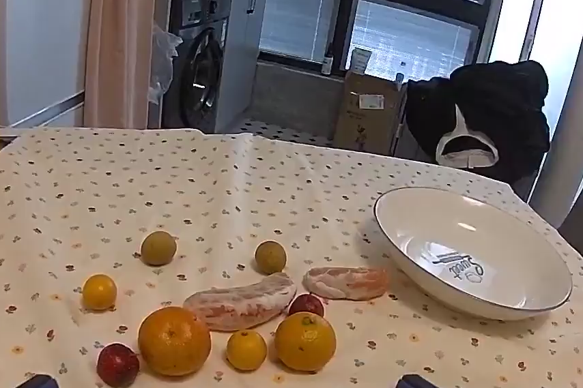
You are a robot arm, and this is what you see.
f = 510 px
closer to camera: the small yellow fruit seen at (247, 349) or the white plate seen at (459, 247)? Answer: small yellow fruit
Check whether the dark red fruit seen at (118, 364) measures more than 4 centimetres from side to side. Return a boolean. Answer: False
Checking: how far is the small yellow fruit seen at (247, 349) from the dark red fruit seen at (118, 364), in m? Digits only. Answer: 0.080
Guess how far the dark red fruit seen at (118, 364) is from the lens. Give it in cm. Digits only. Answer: 28.3
